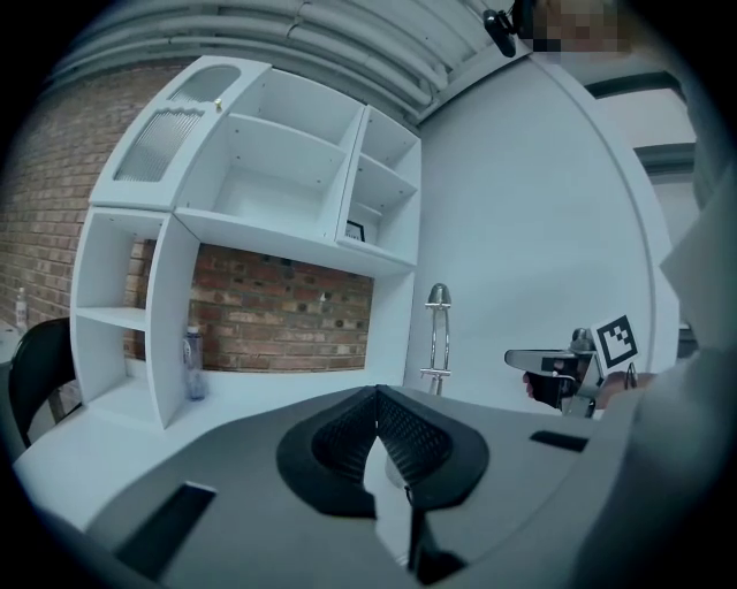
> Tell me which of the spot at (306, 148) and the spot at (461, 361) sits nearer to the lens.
spot at (306, 148)
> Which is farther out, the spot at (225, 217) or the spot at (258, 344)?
spot at (258, 344)
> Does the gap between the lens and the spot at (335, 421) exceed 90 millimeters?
No.
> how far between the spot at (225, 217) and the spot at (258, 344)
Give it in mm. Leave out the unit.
473
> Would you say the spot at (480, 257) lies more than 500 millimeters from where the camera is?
Yes.
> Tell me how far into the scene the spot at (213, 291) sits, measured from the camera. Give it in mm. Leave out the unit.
505
